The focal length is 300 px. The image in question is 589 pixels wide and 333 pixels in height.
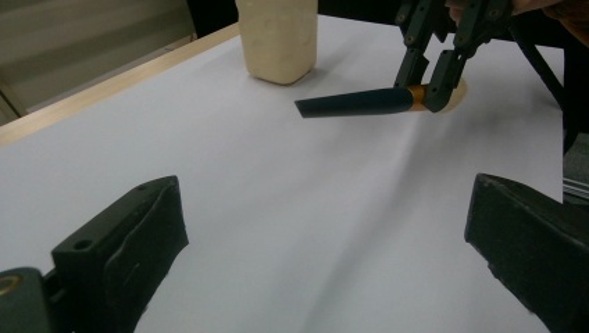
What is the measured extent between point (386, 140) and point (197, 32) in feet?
4.404

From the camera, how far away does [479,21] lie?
0.196 m

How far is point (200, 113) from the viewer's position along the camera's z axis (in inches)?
14.20

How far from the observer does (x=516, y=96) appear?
0.366m

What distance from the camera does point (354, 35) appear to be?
1.737ft

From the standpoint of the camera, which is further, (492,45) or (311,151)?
(492,45)

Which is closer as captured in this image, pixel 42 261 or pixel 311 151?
pixel 42 261

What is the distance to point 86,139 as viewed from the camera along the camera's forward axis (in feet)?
1.080

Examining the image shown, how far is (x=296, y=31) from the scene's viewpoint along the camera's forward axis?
355 millimetres

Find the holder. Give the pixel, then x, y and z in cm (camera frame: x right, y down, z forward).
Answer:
[278,38], at (-2.0, -15.2, 35.4)

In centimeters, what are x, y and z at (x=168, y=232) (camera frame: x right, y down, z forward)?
(-3.5, 1.8, 8.3)

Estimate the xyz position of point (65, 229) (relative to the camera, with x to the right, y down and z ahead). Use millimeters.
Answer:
(-184, 50, 240)

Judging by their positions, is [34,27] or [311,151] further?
[34,27]

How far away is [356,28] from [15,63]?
132.2 cm

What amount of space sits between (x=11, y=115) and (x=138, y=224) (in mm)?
1571

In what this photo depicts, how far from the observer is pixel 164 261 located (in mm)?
81

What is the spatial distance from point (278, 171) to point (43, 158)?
24.4 cm

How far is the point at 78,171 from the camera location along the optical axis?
11.42 inches
